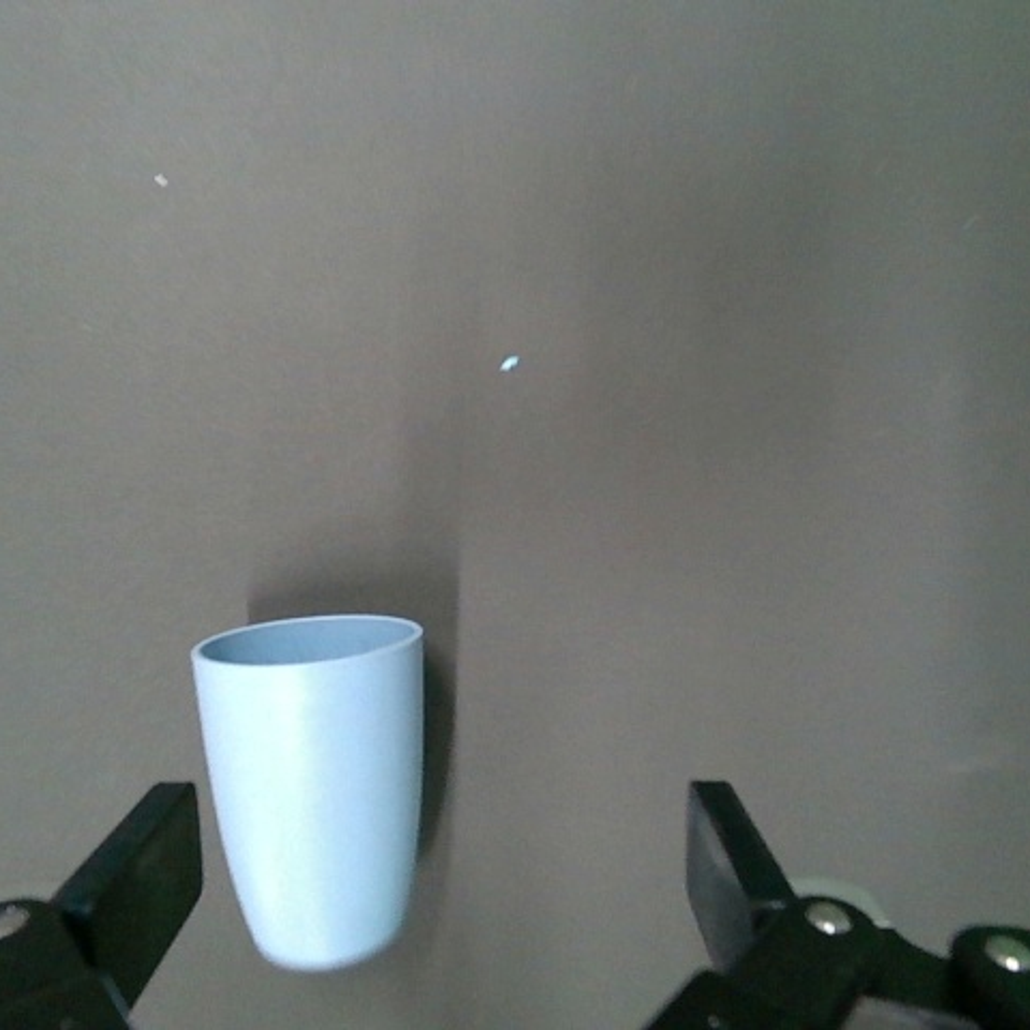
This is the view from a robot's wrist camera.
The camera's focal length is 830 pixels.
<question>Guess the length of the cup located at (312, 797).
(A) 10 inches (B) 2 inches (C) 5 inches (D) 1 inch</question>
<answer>(C)</answer>
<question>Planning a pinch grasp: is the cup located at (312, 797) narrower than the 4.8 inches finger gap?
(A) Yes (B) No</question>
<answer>(A)</answer>
